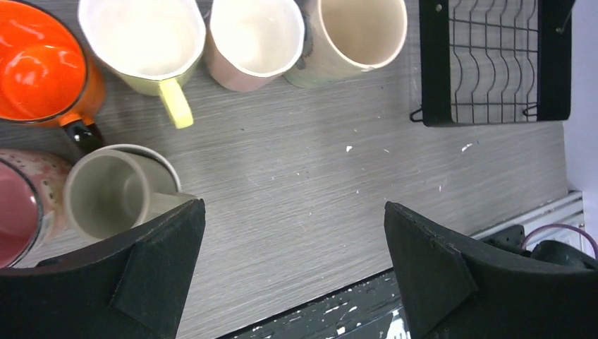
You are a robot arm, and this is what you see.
Relative to the gripper, the bright orange cup is on the left.
Seen from the camera, the cream mug seen at column 355, row 28 lies at a depth of 0.329 meters.
I need to move sideways to line up with the cream mug seen at column 355, row 28, and the move is 0.064 meters to the right.
From the fingertips, the distance to the pale pink mug seen at column 34, row 171 comes to 0.193 meters.
